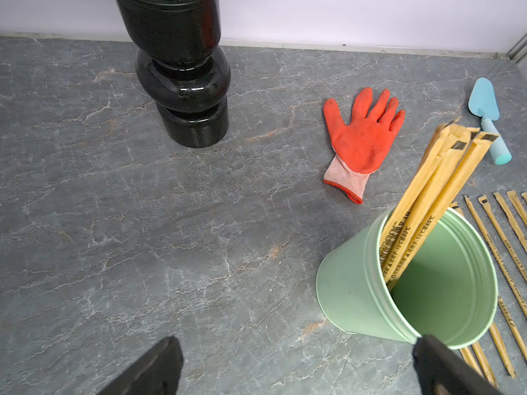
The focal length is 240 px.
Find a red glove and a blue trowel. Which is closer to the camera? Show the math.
Red glove: pixel (363, 140), depth ≈ 40.3 cm
Blue trowel: pixel (483, 107), depth ≈ 50.1 cm
Depths: 40.3 < 50.1
Answer: red glove
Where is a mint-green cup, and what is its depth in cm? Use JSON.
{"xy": [440, 302], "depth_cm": 23.5}
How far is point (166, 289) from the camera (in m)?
0.28
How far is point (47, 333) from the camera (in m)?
0.25
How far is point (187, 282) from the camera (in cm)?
28.9
